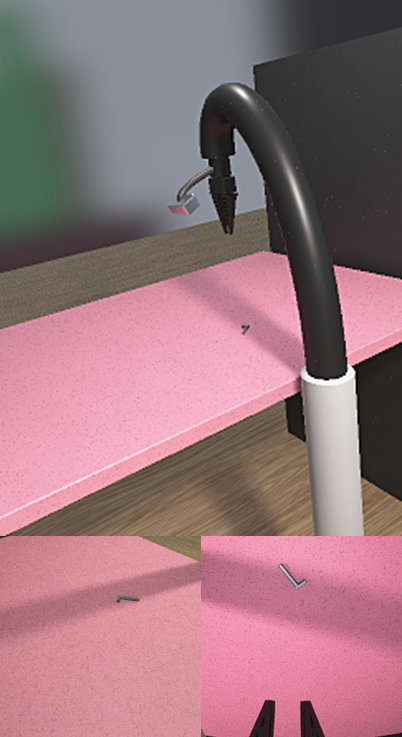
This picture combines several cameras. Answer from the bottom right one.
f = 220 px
Measured from the camera, the hex key near (291, 578) is 292 millimeters away.
The camera sees the point at (309, 551) at a depth of 276 millimeters.
As for the point at (221, 681) and the point at (229, 626), the farther away is the point at (221, 681).
The photo places the point at (354, 664) at a depth of 400 millimeters.
The point at (280, 559) appears at a camera distance of 282 millimeters.
